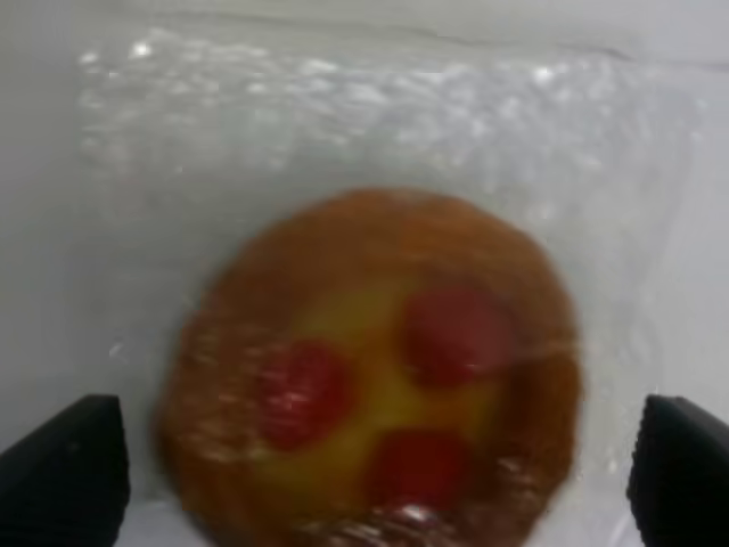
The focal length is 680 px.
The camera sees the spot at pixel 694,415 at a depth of 11.1 cm.
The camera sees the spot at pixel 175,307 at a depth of 13.7 cm.
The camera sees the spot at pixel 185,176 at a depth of 13.6 cm.
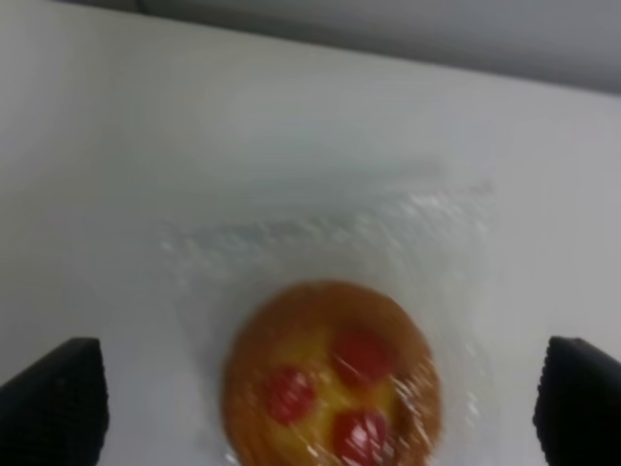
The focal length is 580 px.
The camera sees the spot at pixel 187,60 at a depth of 23.6 cm.
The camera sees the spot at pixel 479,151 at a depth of 23.4 cm.
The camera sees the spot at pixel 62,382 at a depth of 9.3 cm.
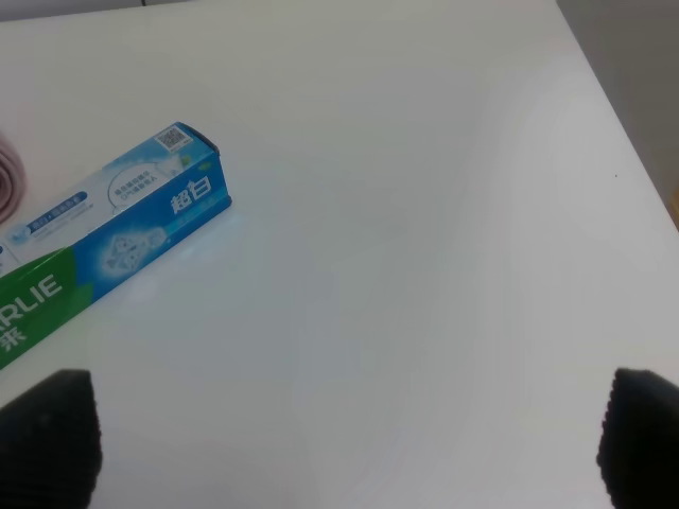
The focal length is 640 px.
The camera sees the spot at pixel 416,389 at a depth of 38.5 cm.
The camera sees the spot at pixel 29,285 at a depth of 38.1 cm.
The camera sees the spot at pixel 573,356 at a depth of 39.4 cm.
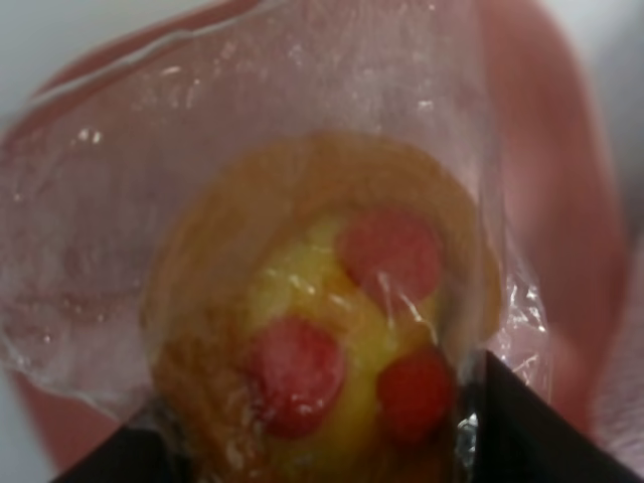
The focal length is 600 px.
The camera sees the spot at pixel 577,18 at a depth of 16.3 cm.
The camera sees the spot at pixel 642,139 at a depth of 17.1 cm.
